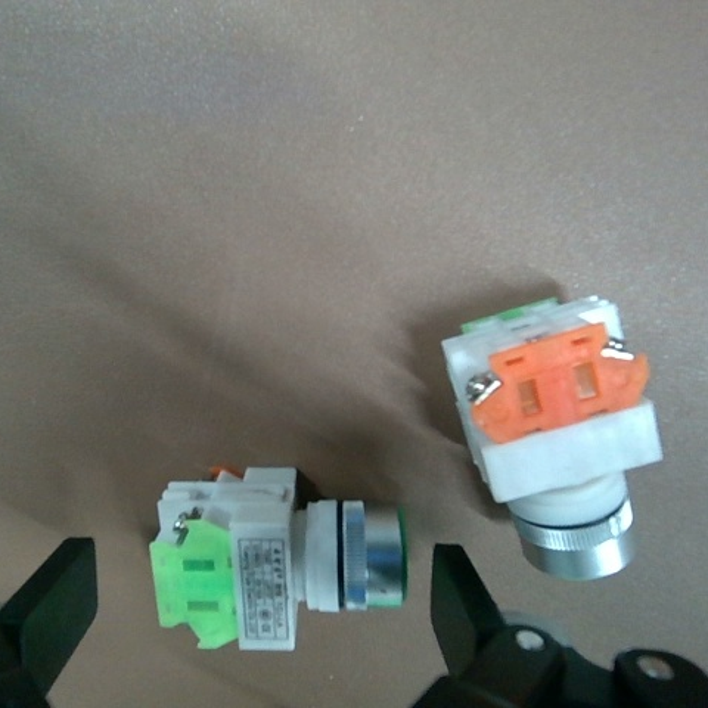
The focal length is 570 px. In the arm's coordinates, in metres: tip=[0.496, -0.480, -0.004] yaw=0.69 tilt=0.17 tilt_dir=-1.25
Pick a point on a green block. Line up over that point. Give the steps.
Green block: pixel (210, 581)
Spot straight below the gripper: (265, 576)
Gap right in the picture ≈ -0.011 m
Gap up in the picture ≈ 0.014 m
Picture right, in the arm's axes = (cos(yaw), sin(yaw)) = (cos(0.69), sin(0.69)) = (0.771, 0.637)
Picture up, in the arm's axes = (-sin(yaw), cos(yaw)) = (-0.637, 0.771)
Move = gap right * picture right + gap up * picture up = -0.011 * (0.771, 0.637) + 0.014 * (-0.637, 0.771) = (-0.017, 0.004) m
Target = tip + move = (0.496, -0.480) + (-0.017, 0.004) = (0.479, -0.476) m
Length of the move = sqrt((-0.017)^2 + 0.004^2) = 0.017 m
Lined up already (within 0.02 m)? 0.017 < 0.02, so yes
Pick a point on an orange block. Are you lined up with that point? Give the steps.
Orange block: pixel (553, 421)
Spot straight below the gripper: (265, 576)
Gap right in the picture ≈ 0.066 m
Gap up in the picture ≈ 0.057 m
Picture right, in the arm's axes = (cos(yaw), sin(yaw)) = (cos(0.69), sin(0.69)) = (0.771, 0.637)
Picture up, in the arm's axes = (-sin(yaw), cos(yaw)) = (-0.637, 0.771)
Move = gap right * picture right + gap up * picture up = 0.066 * (0.771, 0.637) + 0.057 * (-0.637, 0.771) = (0.015, 0.086) m
Target = tip + move = (0.496, -0.480) + (0.015, 0.086) = (0.511, -0.394) m
Length of the move = sqrt(0.015^2 + 0.086^2) = 0.087 m
Lined up (within 0.02 m)? 0.087 >= 0.02, so no
